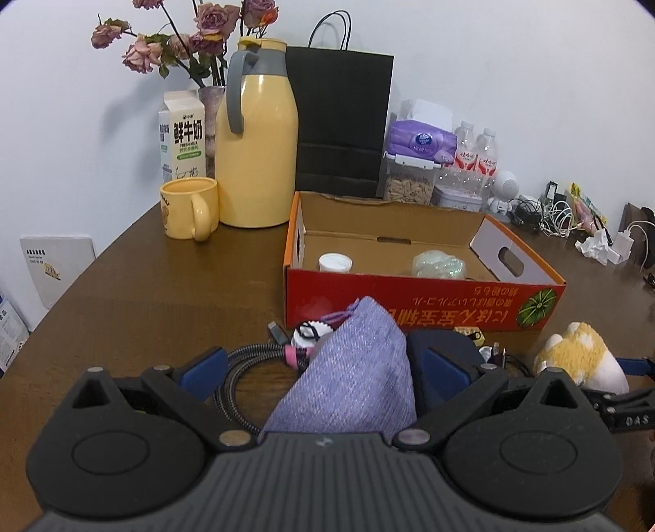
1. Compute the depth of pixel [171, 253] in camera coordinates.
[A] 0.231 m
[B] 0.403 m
[B] 0.403 m
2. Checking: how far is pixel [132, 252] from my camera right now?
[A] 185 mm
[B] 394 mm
[B] 394 mm
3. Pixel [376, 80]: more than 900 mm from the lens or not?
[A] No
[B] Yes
[A] No
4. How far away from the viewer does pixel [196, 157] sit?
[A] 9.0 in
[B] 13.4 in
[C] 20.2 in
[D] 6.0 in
[C] 20.2 in
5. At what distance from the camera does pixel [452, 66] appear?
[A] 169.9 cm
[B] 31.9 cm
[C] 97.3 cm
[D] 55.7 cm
[D] 55.7 cm
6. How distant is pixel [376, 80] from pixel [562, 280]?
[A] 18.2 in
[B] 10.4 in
[A] 18.2 in
